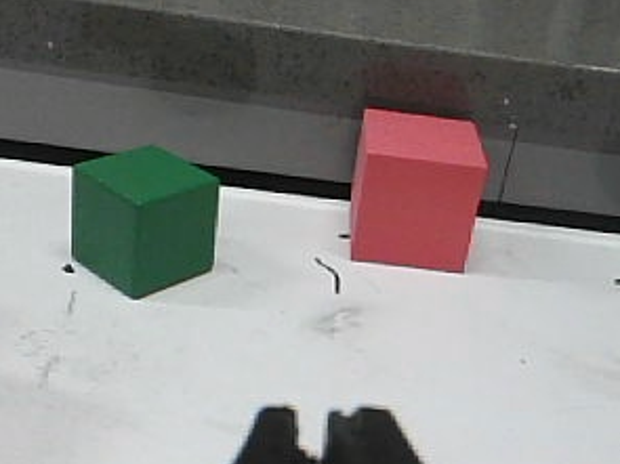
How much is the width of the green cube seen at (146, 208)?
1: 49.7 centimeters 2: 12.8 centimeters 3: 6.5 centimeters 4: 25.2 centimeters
3
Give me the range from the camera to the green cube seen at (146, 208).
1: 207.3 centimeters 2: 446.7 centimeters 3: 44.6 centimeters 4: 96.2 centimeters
3
